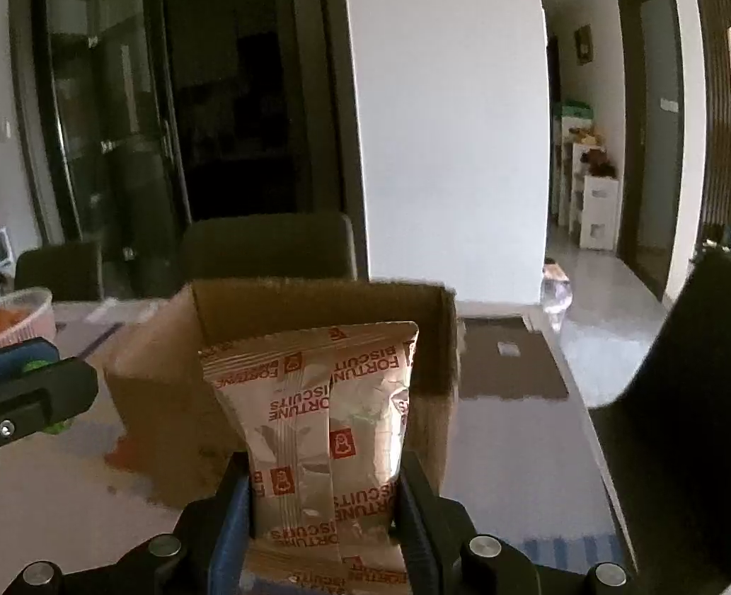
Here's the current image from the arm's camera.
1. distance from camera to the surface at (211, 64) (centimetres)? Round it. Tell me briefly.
The distance from the camera to the surface at (211, 64) is 146 centimetres.
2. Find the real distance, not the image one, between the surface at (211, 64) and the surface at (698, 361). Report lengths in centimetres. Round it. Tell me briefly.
Measured in 3D, the distance from the surface at (211, 64) to the surface at (698, 361) is 176 centimetres.
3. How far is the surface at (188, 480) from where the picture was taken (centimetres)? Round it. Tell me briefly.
Relative to the camera, the surface at (188, 480) sits at a depth of 29 centimetres.
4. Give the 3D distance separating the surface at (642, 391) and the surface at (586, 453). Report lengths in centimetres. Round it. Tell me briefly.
distance from the surface at (642, 391) to the surface at (586, 453) is roughly 41 centimetres
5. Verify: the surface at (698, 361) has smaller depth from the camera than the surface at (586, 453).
no
